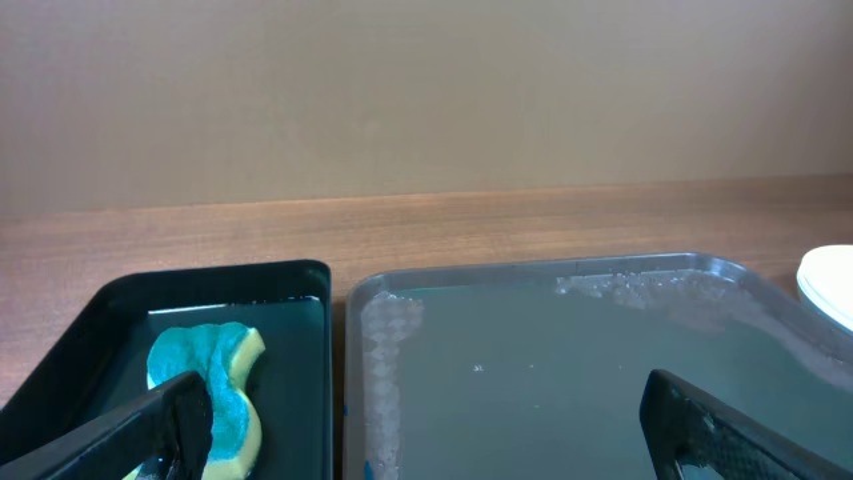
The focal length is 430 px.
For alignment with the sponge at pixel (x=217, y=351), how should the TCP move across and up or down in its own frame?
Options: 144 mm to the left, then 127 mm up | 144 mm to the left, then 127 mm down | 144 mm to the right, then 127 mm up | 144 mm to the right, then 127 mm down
144 mm to the left, then 127 mm down
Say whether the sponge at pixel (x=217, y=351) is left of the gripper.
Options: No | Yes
Yes
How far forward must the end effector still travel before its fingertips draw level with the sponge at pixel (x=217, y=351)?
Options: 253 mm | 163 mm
163 mm
